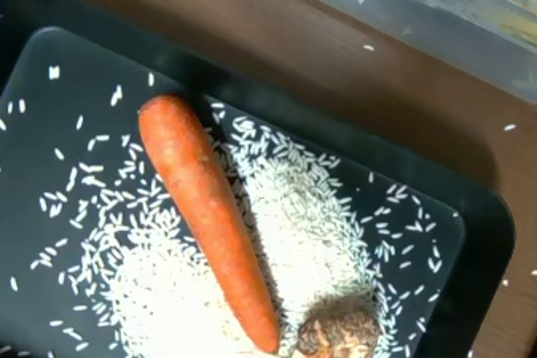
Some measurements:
Input: Can you estimate how wide the carrot actually is, in meters? Leave out the unit.
Output: 0.023
Input: Please report the distance between the lens and the carrot. Answer in meters. Leave out the unit.
Output: 0.239
Input: Tell me how long the carrot is, end to end. Answer in meters. Leave out the unit.
Output: 0.133
